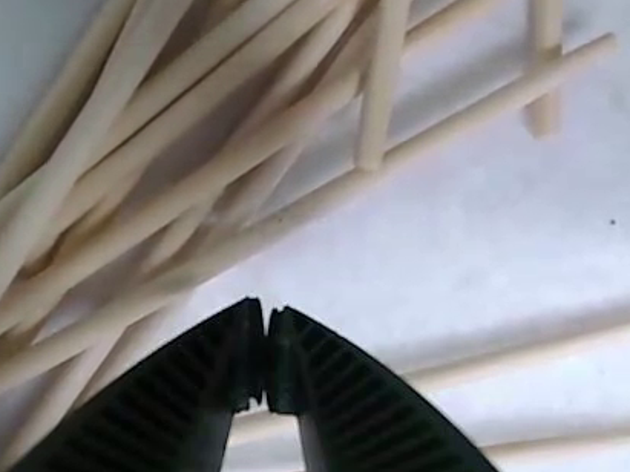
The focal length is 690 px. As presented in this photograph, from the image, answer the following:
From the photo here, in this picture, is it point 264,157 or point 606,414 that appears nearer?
point 264,157

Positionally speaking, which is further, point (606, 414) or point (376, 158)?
point (606, 414)

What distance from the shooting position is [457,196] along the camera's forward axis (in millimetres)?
151

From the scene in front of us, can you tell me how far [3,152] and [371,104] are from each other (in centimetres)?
7.1

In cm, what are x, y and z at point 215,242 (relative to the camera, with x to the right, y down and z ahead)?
(-2.0, 0.1, 13.8)

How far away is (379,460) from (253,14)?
0.084 m

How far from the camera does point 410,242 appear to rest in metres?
0.151

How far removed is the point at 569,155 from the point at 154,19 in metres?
0.093

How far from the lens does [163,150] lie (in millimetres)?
133

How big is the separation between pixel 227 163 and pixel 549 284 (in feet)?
0.258

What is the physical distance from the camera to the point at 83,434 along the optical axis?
0.096 meters

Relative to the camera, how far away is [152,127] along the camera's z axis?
0.131 meters

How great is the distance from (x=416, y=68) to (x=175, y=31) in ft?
0.163

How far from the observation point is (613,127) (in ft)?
0.511

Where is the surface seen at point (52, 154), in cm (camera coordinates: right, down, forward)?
(-4.9, -1.5, 13.0)

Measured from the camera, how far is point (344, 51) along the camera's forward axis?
138 millimetres

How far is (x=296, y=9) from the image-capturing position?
13.1 cm

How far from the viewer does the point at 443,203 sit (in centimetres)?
15.1

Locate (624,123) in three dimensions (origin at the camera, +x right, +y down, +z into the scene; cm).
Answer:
(6.9, -2.5, 15.6)
